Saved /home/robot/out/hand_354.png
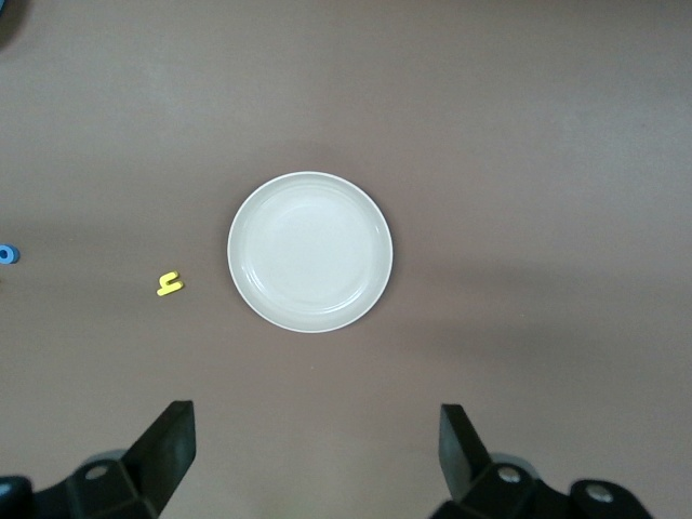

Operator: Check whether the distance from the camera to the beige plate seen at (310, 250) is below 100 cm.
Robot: yes
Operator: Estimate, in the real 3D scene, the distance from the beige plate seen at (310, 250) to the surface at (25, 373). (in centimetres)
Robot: 44.0 cm
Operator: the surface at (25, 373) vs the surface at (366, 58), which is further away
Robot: the surface at (25, 373)
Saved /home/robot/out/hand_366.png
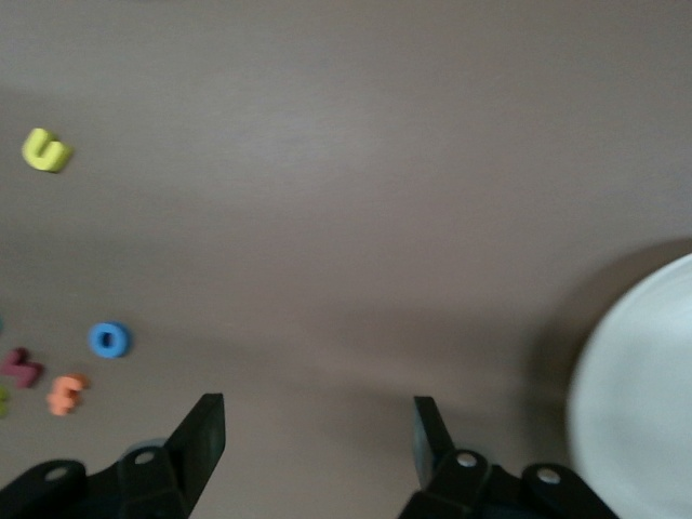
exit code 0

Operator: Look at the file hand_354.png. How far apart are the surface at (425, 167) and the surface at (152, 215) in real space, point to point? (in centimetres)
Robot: 34.3 cm
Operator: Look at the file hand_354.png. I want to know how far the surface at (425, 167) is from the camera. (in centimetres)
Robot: 50.2 cm
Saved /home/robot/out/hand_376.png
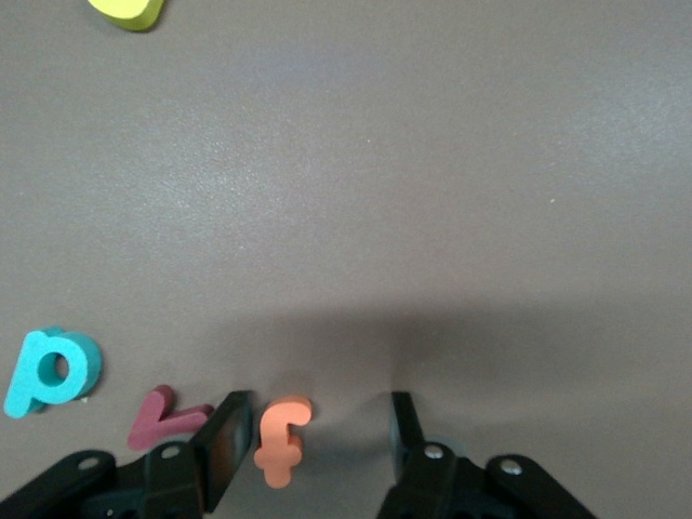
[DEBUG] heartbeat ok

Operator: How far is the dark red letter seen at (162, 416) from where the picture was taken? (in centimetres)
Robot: 14.4 cm
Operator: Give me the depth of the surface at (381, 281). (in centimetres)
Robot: 15.4 cm
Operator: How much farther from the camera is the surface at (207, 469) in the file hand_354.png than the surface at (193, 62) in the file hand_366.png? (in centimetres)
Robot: 33.7 cm
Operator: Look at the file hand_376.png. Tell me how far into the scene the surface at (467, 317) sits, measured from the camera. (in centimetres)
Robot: 15.5 cm
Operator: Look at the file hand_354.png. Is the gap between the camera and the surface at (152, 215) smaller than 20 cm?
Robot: no
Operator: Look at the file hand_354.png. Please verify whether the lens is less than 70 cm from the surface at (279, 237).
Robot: yes
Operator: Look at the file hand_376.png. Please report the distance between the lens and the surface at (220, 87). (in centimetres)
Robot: 15.3 cm
